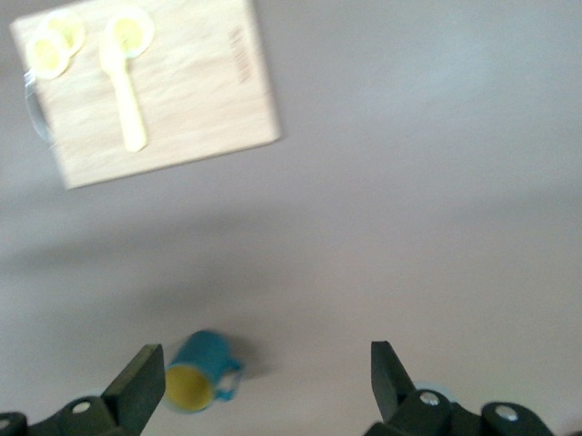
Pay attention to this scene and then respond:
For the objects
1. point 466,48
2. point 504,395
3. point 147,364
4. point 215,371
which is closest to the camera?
point 147,364

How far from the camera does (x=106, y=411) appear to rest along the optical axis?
101 millimetres

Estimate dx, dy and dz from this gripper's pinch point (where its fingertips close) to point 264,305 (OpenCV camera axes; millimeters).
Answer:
(-35, 76, 391)

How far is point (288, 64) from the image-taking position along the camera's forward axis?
47.8cm

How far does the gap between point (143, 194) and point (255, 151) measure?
0.185 m

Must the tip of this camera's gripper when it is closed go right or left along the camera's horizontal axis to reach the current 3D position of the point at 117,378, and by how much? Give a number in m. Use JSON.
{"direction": "left", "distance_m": 0.049}

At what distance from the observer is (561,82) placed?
1.483 feet

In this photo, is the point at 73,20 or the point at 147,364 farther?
the point at 73,20

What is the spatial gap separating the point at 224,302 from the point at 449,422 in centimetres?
49.3

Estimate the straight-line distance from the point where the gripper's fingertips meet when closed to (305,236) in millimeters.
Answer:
365

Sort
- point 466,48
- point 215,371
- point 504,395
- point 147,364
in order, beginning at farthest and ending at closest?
point 504,395 → point 215,371 → point 466,48 → point 147,364

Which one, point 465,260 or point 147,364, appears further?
point 465,260

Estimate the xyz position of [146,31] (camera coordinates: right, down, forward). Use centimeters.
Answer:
(-19.4, -25.0, 46.2)

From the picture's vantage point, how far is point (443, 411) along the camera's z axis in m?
0.098

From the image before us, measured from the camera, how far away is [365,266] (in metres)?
0.527

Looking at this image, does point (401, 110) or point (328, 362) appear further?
point (328, 362)

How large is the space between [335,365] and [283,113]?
40.0 centimetres

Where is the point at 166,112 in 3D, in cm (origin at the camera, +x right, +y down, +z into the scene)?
(-17.5, -14.9, 48.5)

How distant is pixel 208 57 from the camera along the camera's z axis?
0.464 m

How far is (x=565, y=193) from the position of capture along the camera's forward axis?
0.480 metres

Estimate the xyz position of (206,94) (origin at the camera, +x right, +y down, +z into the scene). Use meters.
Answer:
(-0.117, -0.170, 0.475)

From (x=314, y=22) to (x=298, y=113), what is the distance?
11.9 centimetres

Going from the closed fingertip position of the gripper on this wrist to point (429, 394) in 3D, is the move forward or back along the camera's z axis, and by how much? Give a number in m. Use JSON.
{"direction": "back", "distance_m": 0.059}

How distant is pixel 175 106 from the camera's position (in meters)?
0.482

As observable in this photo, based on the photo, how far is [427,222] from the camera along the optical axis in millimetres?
506

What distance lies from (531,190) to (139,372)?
0.535 m

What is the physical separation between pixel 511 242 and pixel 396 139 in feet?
0.729
